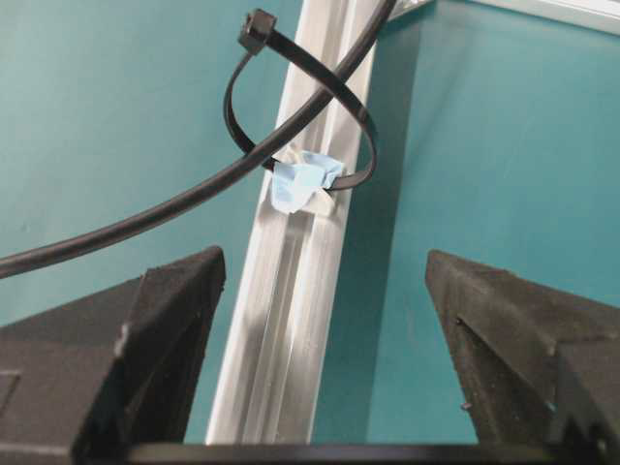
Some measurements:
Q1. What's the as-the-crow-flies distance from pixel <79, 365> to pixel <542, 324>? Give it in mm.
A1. 69

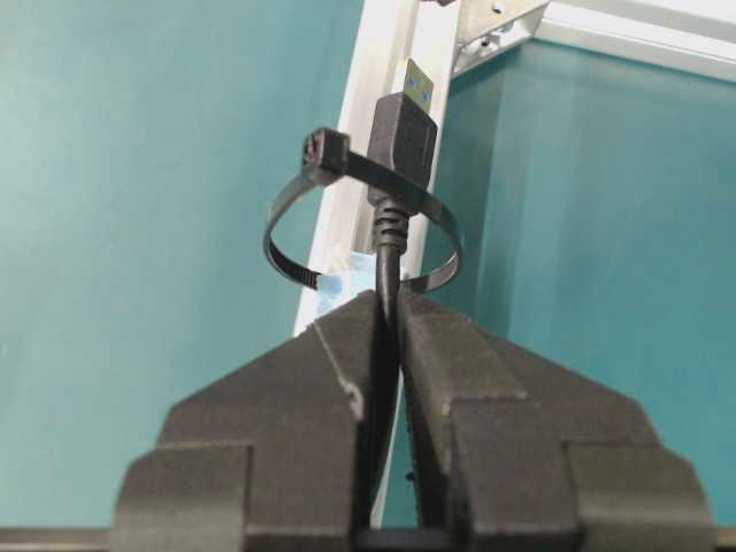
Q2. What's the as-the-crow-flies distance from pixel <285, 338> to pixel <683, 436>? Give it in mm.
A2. 117

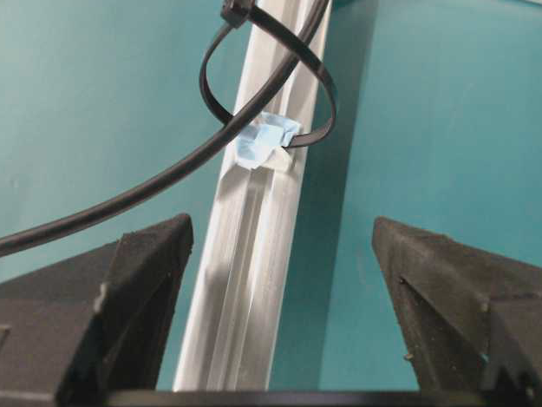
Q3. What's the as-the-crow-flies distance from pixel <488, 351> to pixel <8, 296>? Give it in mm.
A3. 78

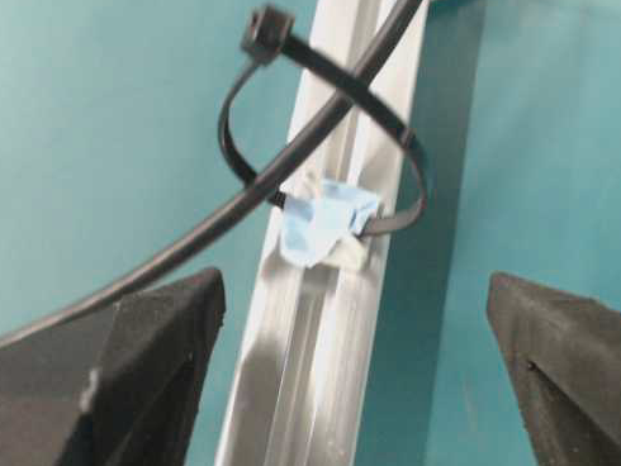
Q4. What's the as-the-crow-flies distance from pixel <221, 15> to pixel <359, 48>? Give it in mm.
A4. 47

